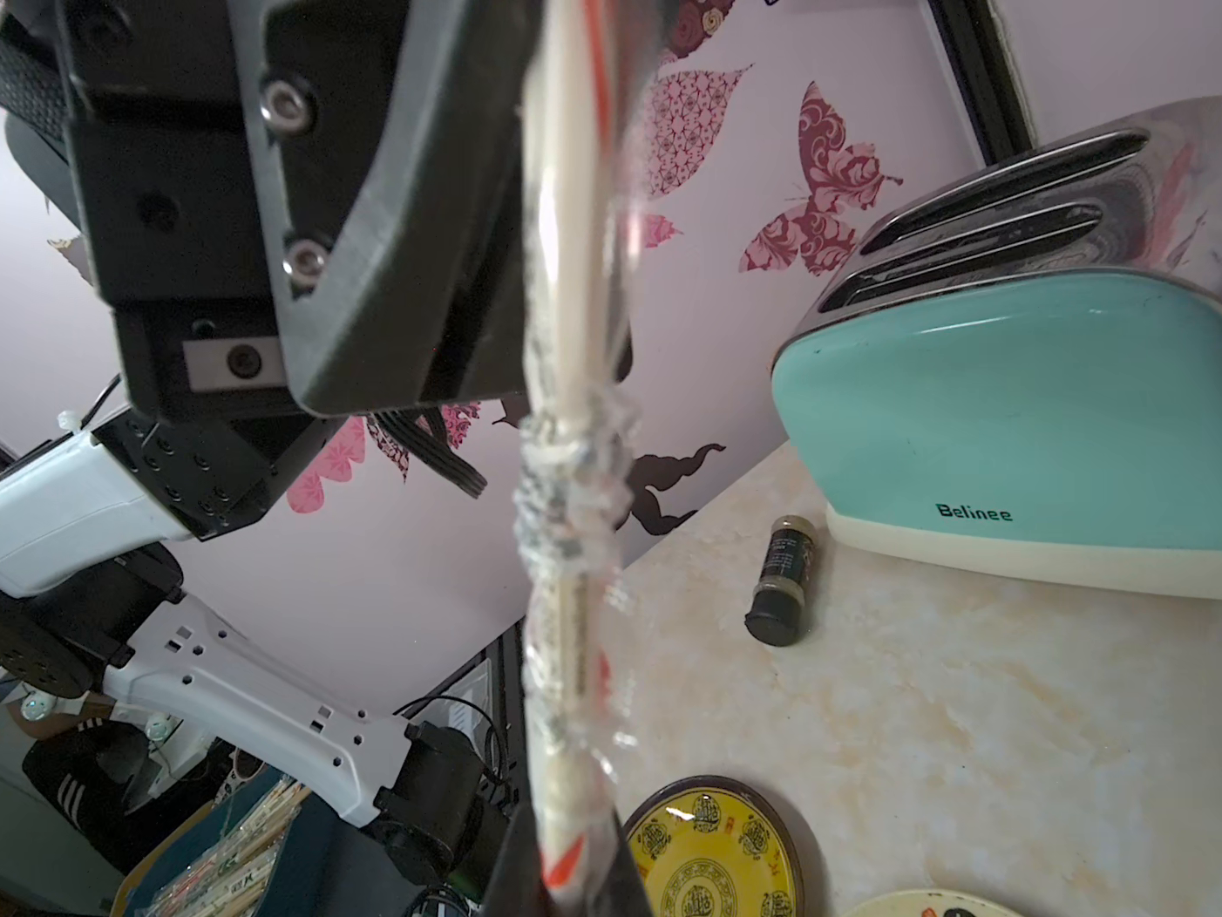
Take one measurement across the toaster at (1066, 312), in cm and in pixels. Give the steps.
Real span ≈ 24.8 cm
Edge pixels: (1010, 161), (1170, 593)
Span in pixels = √((1170 − 1010)² + (593 − 161)²) = 461 px
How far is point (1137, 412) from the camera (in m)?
0.27
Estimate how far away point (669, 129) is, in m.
0.59
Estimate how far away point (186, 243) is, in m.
0.10
